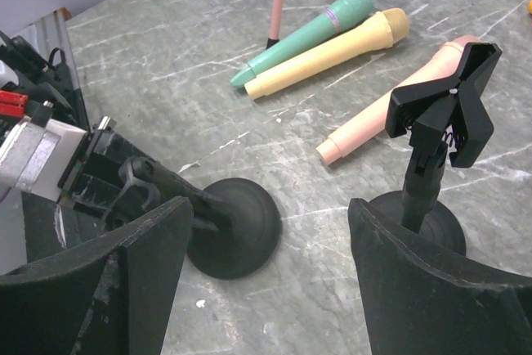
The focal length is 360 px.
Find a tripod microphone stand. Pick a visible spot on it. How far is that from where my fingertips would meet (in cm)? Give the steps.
Where the fingertips would meet: at (267, 207), depth ≈ 14.9 cm
Tripod microphone stand: at (436, 105), depth ≈ 17.9 cm
Forward = object depth - fingertip depth = 17.9 - 14.9 = 3.0 cm
Right of the fingertips ≈ 8.5 cm
Down from the fingertips ≈ -4.8 cm
Distance = sqrt(forward^2 + right^2 + down^2) = sqrt(3.0^2 + 8.5^2 + (-4.8)^2) = 10.2 cm
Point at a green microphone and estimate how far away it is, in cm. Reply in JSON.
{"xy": [350, 9], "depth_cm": 49.8}
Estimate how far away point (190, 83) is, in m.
0.555
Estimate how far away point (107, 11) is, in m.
0.718
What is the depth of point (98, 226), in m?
0.460
